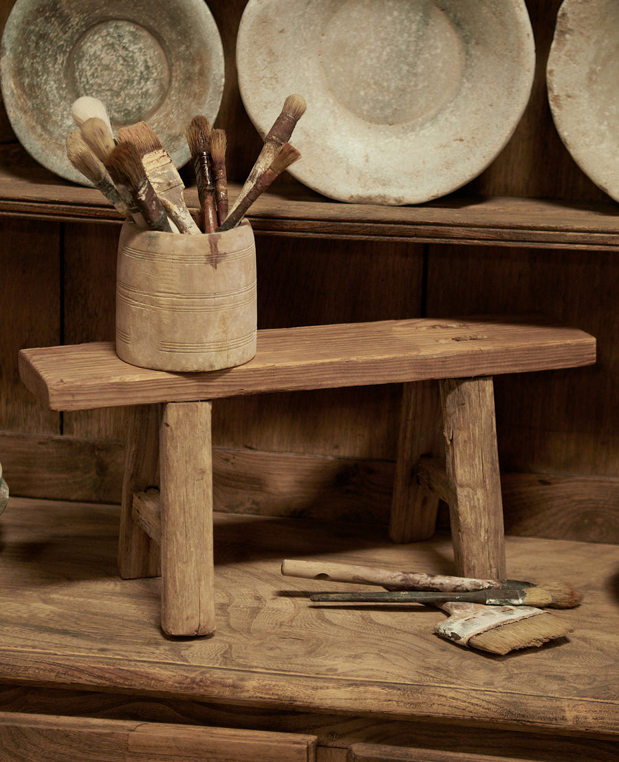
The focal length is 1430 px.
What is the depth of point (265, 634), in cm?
123.8
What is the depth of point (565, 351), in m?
1.273
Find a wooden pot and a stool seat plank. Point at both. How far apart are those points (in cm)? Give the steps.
Wooden pot: at (186, 299), depth ≈ 112.9 cm
Stool seat plank: at (311, 361), depth ≈ 119.1 cm
Offset in the image plane ≈ 11.0 cm
Depth offset = 119.1 - 112.9 = 6.2 cm
Distance = √(offset in the image plane² + depth offset²) = √(11.0² + 6.2²) = 12.6 cm
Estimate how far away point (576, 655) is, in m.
1.229
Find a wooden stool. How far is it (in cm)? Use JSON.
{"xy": [307, 366], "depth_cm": 118.9}
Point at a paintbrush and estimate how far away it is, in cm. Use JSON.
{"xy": [467, 597], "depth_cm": 126.1}
